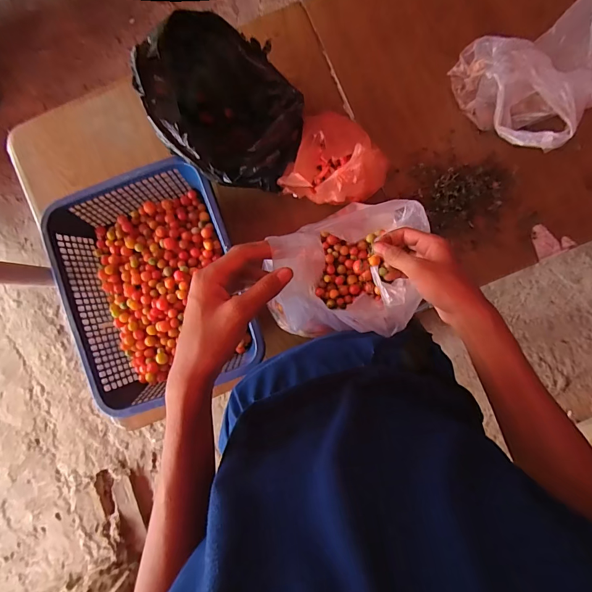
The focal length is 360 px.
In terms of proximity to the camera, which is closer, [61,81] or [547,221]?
[547,221]

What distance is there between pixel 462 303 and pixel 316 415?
0.607ft

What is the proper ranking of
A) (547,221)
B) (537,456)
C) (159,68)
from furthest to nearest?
1. (547,221)
2. (159,68)
3. (537,456)

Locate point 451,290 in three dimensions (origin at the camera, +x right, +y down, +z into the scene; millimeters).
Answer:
(159, -6, 372)

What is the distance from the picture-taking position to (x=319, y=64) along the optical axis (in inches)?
25.86

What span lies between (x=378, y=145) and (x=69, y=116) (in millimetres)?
574

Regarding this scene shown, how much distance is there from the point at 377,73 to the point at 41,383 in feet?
5.043

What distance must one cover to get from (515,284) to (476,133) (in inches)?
36.15

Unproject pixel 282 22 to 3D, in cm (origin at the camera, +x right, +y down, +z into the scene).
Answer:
(-2.6, -50.7, 66.4)

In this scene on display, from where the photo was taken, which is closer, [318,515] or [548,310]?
[318,515]

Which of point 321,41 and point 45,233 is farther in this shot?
point 321,41

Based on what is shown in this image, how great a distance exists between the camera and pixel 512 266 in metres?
0.627

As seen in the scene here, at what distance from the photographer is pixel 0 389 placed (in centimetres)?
138.6

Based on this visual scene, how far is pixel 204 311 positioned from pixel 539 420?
315 millimetres

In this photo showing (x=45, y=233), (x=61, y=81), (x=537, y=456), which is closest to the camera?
(x=537, y=456)

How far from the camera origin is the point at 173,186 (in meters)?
0.616

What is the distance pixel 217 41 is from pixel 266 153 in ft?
0.719

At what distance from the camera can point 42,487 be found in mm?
1361

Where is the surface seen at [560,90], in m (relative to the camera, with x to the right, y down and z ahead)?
(0.320, -0.248, 0.437)

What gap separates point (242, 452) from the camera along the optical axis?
30.1 centimetres

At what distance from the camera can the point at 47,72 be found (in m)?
1.501

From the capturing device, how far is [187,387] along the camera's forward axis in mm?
284

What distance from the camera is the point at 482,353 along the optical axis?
362 millimetres
